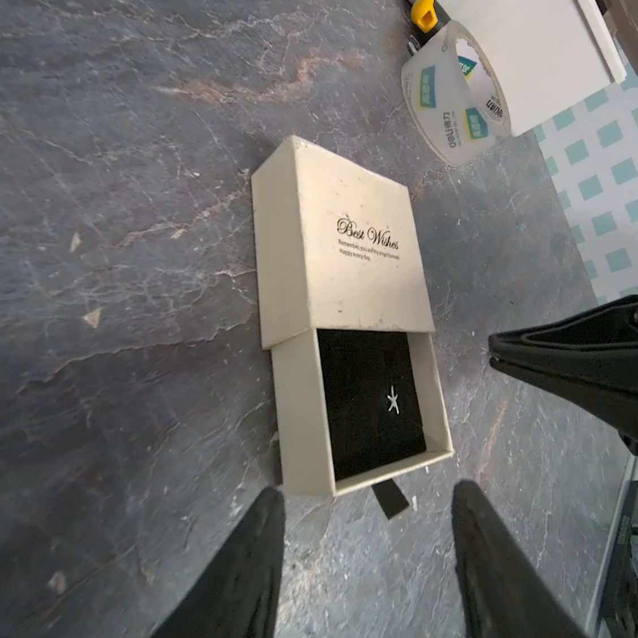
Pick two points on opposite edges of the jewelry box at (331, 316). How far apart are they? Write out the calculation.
Physical size ≈ 8.3 cm
Edge pixels: (260, 327), (429, 302)
Size in the image = √((429 − 260)² + (327 − 302)²) = 171 px
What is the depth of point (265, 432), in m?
0.151
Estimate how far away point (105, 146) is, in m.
0.140
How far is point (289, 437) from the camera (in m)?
0.146
